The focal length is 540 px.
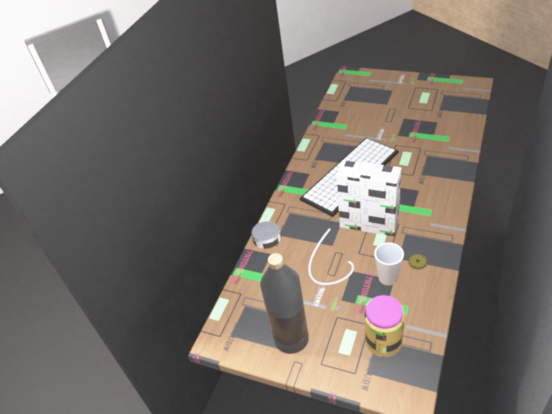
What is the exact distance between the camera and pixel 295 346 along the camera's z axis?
1.290m

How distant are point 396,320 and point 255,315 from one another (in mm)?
387

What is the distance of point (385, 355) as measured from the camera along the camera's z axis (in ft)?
4.145

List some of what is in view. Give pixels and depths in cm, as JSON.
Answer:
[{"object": "cup", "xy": [388, 256], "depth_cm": 141.5}, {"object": "jar", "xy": [383, 326], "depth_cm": 118.2}, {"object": "can", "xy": [265, 234], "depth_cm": 155.3}, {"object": "box", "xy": [368, 196], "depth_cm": 145.5}]

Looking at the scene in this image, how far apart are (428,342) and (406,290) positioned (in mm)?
157

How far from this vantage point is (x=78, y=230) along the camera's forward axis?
4.145 feet

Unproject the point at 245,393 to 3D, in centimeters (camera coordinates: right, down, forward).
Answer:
(-12.3, 74.9, 215.8)

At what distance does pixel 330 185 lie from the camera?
5.550ft

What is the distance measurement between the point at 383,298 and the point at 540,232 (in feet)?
1.518

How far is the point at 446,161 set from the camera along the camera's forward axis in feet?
5.663

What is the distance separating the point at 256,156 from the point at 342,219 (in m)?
0.736

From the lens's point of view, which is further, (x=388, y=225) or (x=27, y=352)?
(x=27, y=352)

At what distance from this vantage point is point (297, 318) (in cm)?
122.2

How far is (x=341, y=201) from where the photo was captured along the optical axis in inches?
59.17

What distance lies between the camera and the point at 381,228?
5.010ft

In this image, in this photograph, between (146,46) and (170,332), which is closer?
(146,46)

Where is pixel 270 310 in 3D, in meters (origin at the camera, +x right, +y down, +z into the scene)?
(-0.012, 0.232, 1.200)

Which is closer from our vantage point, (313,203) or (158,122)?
(158,122)
